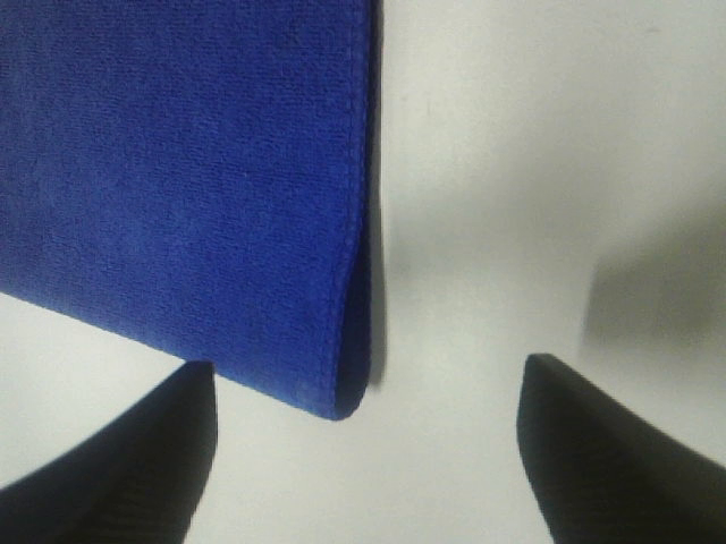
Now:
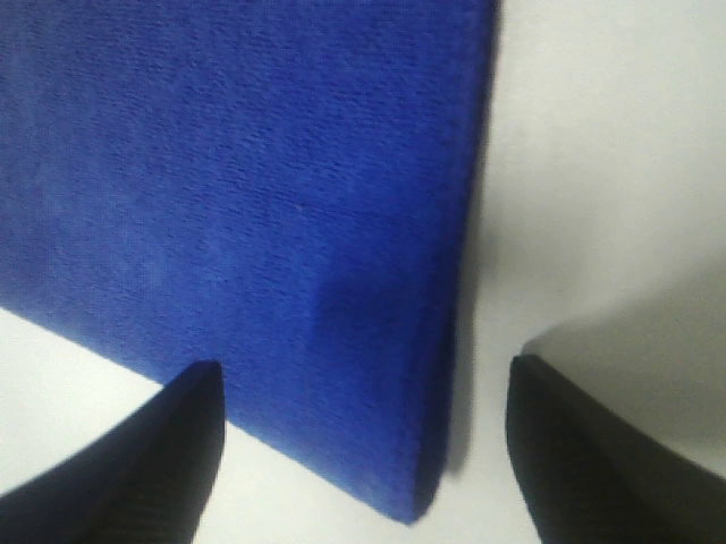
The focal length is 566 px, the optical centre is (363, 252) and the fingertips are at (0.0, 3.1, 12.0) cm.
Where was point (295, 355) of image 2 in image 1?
[245, 299]
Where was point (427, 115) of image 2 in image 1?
[333, 91]
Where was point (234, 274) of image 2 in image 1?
[197, 237]
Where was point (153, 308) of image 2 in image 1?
[132, 275]
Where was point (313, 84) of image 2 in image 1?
[251, 74]
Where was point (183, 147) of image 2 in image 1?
[153, 135]
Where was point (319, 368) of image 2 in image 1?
[262, 306]
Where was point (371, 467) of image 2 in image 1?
[301, 376]
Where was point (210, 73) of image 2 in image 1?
[173, 73]
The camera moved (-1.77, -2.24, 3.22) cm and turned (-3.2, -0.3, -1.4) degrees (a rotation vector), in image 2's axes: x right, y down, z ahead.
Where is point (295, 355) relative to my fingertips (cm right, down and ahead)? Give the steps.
In image 1: (245, 299)
Lens distortion: small
Without the rotation = (245, 299) rotated by (3.2, 0.3, 1.4) degrees = (248, 264)
Parallax in y = 264 - 355 = -91 px
Pixels from centre = 264 - 252 = 12 px
Depth = (focal length * move down - pixels from centre * move ahead) / parallax = (566 * (-2.24) - 12 * 3.22) / (-91) = (-1267.84 - 38.64) / (-91) = -1306.48 / (-91) = 14.4 cm
Right of the camera = (x - centre x) * depth / focal length = (295 - 363) * 14.4 / 566 = -1.7 cm
Down from the camera = (y - centre y) * depth / focal length = (355 - 252) * 14.4 / 566 = 2.6 cm
Offset = (right, down, depth) - fingertips = (-1.7, 2.6, 14.4) - (0.0, 3.1, 12.0) = (-1.7, -0.5, 2.4) cm
Between the fingers? no
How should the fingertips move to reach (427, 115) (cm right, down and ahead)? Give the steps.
In image 1: (333, 91)
Lens distortion: small
Without the rotation = (333, 91) rotated by (3.2, 0.3, 1.4) degrees = (340, 56)
Parallax in x = 340 - 427 = -87 px
Pixels from centre = 340 - 363 = -23 px
Depth = (focal length * move right - pixels from centre * move ahead) / parallax = (566 * (-1.77) - (-23) * 3.22) / (-87) = (-1001.82 - (-74.06)) / (-87) = -927.76 / (-87) = 10.7 cm
Right of the camera = (x - centre x) * depth / focal length = (427 - 363) * 10.7 / 566 = 1.2 cm
Down from the camera = (y - centre y) * depth / focal length = (115 - 252) * 10.7 / 566 = -2.6 cm
Offset = (right, down, depth) - fingertips = (1.2, -2.6, 10.7) - (0.0, 3.1, 12.0) = (1.2, -5.7, -1.3) cm
Between the fingers? no
